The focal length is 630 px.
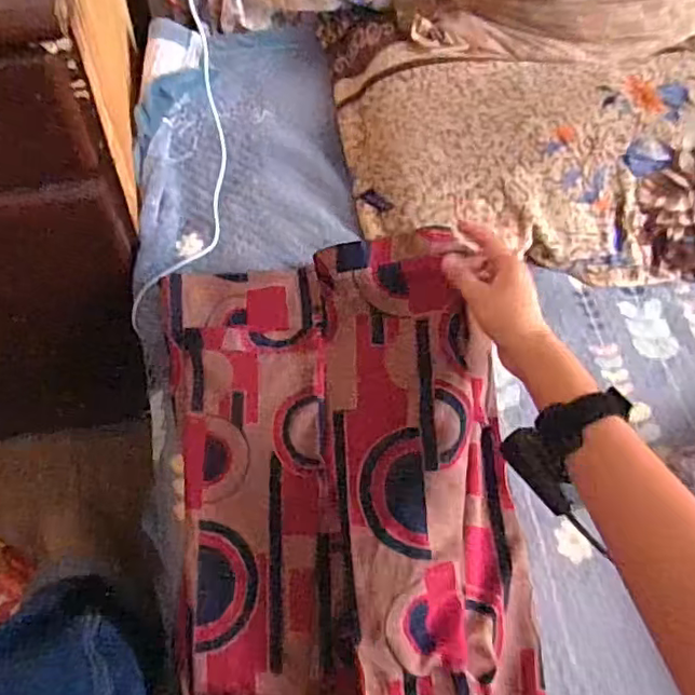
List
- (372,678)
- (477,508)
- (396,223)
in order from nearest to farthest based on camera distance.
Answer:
1. (372,678)
2. (477,508)
3. (396,223)

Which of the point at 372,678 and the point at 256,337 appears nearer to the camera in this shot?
the point at 372,678

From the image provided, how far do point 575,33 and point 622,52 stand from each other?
0.224 feet

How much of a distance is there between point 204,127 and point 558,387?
54.7 cm

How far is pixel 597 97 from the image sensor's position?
76.9 centimetres

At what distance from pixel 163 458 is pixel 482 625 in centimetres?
35.2

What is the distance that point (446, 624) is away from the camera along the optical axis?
0.533m

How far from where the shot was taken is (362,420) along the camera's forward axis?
22.21 inches

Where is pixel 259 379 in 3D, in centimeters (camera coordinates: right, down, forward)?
(-9.2, 3.3, 63.2)

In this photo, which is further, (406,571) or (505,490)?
(505,490)

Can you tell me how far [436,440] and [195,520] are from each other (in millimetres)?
238

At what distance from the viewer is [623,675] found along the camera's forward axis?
22.96 inches

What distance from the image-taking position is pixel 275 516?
1.969 feet

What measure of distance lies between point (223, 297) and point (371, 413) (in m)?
0.217

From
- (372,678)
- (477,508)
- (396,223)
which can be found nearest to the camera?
(372,678)

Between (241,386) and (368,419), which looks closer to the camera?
(368,419)

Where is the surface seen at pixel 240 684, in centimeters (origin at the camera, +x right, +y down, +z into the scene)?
(-9.6, 29.5, 54.5)

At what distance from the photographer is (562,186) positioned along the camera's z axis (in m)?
0.732

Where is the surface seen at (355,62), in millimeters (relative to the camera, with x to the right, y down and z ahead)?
(6, -363, 808)

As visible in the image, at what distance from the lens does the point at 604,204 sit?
0.751m

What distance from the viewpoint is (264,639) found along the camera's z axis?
1.847 feet

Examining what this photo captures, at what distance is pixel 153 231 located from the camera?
696mm

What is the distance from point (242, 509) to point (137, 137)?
438 millimetres
